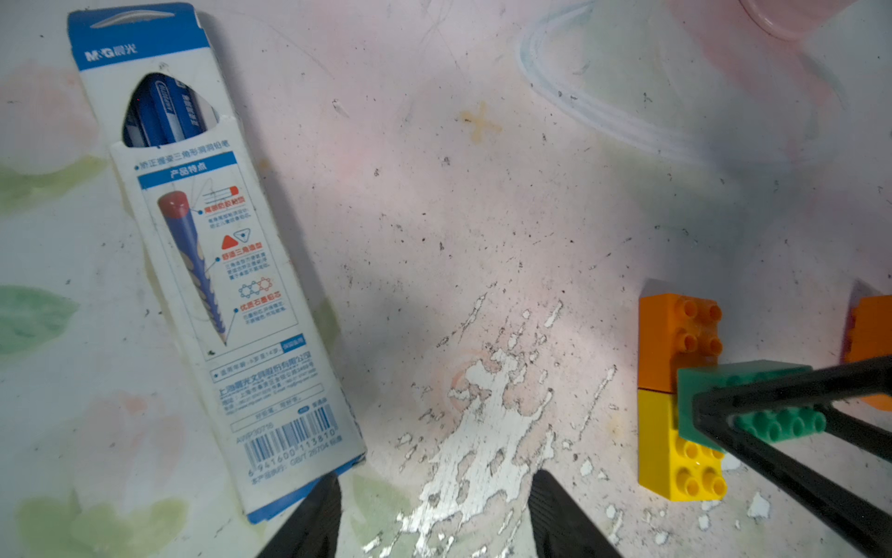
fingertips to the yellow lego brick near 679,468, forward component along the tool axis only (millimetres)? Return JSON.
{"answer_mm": 40}
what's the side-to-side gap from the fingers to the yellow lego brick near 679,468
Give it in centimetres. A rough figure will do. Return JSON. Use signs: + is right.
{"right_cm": 12}
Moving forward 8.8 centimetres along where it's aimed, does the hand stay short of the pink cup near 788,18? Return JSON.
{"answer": true}
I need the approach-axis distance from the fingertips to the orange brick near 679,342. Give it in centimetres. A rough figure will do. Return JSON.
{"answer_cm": 7}
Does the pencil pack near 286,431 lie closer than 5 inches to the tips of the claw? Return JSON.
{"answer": true}
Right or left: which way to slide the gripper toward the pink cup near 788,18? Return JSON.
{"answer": "right"}
